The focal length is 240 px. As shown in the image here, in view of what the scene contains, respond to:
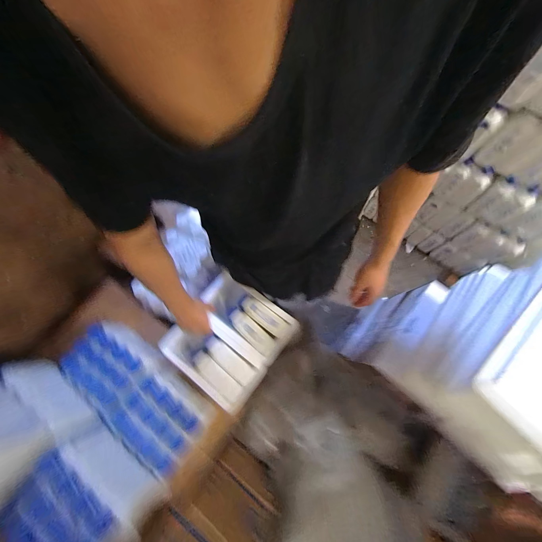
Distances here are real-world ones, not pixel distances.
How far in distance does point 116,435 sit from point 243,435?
579mm

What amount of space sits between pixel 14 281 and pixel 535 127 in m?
1.640

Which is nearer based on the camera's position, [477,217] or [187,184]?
[187,184]

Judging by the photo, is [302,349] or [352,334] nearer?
[352,334]

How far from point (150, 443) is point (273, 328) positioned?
15.79 inches

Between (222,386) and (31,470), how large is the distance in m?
0.367

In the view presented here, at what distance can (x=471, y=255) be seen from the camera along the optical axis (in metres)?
1.171

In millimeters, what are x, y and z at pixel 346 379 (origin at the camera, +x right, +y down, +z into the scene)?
(358, 509, 1138)

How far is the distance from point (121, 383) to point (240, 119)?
71.6cm

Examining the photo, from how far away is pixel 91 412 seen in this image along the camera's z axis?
23.39 inches

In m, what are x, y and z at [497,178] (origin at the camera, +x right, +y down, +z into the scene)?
(0.821, -0.336, 0.876)

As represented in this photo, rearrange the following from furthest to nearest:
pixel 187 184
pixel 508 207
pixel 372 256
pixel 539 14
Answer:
pixel 508 207 > pixel 372 256 > pixel 187 184 > pixel 539 14

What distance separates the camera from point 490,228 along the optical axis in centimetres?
102.2

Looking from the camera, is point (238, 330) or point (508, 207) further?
point (508, 207)

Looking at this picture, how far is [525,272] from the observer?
428 mm

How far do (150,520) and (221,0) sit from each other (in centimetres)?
85.8

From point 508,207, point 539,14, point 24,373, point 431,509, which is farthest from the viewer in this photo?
point 508,207

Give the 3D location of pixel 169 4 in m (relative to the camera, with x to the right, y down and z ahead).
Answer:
(-0.050, -0.131, 0.119)

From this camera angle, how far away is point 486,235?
41.36 inches

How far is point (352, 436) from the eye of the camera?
975 mm

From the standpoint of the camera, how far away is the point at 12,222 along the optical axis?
661 mm

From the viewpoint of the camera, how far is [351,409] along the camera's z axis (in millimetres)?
1052

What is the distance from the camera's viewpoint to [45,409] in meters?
0.521
